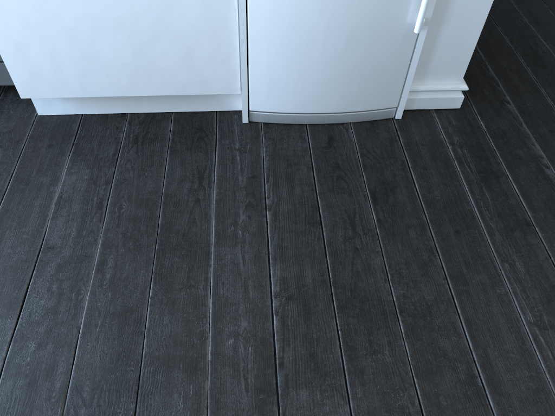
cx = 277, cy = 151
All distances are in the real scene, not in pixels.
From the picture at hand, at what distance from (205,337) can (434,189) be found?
898mm

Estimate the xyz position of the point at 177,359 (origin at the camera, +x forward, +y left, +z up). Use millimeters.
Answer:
(1232, 258, -539)

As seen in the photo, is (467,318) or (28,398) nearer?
(28,398)

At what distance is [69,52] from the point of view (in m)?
1.57

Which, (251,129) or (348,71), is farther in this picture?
(251,129)

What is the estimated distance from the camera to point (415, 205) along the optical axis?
5.24 feet

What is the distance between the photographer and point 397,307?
135cm

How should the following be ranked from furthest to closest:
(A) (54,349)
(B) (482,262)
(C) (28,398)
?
(B) (482,262) > (A) (54,349) > (C) (28,398)

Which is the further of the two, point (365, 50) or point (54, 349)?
point (365, 50)

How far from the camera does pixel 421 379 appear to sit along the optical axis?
1.22 m

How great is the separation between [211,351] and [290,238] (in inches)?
16.1

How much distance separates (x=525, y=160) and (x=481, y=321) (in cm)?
70

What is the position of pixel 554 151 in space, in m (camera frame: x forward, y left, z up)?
(1.79, -1.04, 0.00)

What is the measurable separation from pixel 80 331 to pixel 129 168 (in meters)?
0.58

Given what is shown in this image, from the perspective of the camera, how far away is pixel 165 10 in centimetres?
148

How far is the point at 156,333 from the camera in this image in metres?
1.28

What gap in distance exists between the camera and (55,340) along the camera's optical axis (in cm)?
126

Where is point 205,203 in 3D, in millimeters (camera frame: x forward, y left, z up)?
(1578, 239, -173)

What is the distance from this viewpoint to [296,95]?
1.74m

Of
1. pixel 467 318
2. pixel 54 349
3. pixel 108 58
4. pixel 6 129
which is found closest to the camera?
pixel 54 349

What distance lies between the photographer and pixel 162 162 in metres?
1.69

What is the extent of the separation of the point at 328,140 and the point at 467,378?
899 millimetres

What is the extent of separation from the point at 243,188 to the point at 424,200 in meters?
0.62
